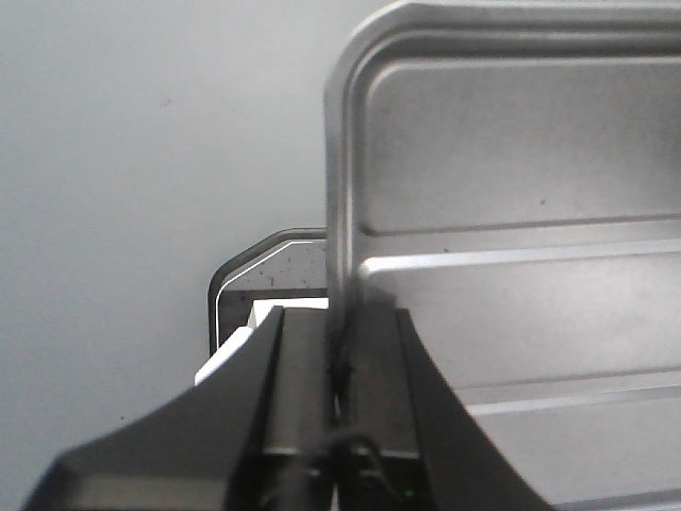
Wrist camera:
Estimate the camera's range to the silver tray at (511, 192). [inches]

roughly 5.1 in

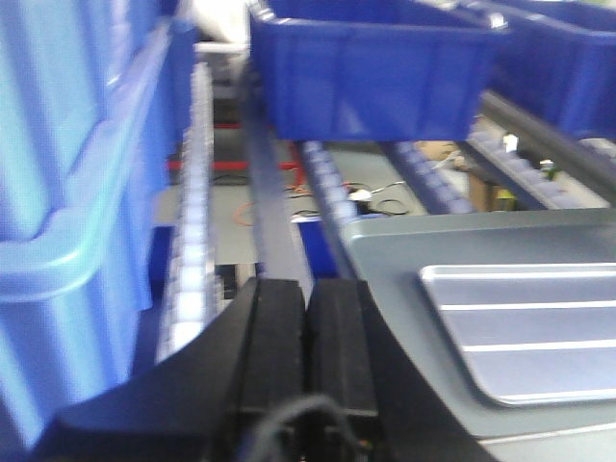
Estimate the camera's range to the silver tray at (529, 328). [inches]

roughly 15.2 in

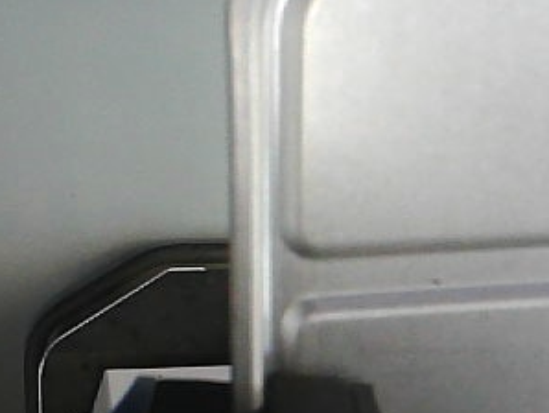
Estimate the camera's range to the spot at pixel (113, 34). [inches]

roughly 35.6 in

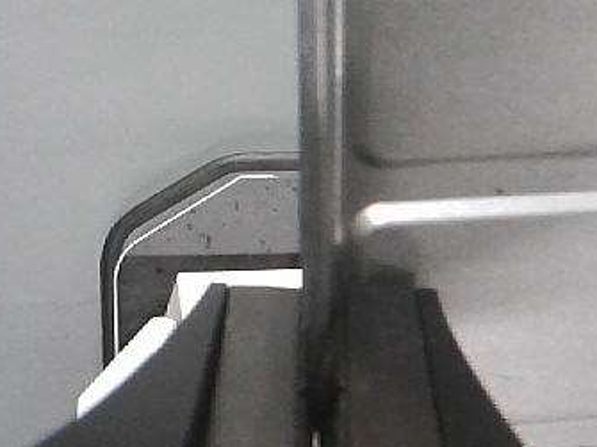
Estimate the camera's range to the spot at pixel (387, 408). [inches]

roughly 3.6 in

